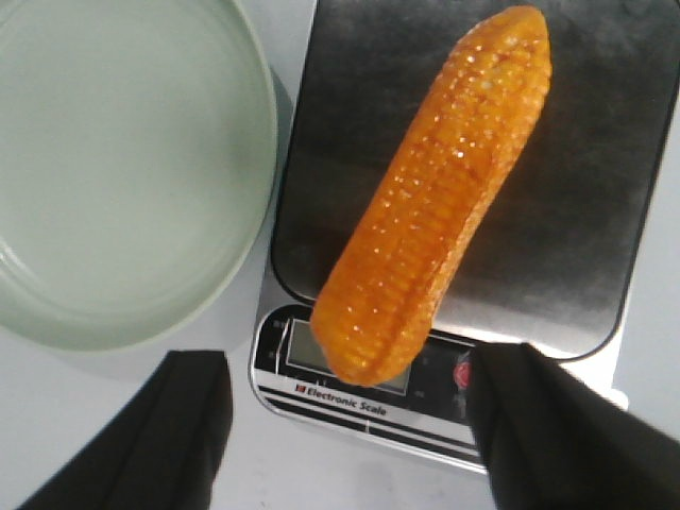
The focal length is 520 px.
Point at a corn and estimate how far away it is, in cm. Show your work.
Location: (374, 312)
Edge pixels: (388, 168), (482, 216)
Size in the image = sqrt((482 - 388)^2 + (216 - 168)^2) = 106 px
Real size: about 3.4 cm
Depth = focal length * real size / size in the image = 520 * 3.4 / 106 = 16.7 cm
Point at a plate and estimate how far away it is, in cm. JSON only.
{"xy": [138, 112], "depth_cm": 26.1}
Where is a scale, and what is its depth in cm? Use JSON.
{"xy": [542, 281], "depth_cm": 19.6}
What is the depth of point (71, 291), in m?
0.269
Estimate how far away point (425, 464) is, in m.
0.249
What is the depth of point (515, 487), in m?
0.090
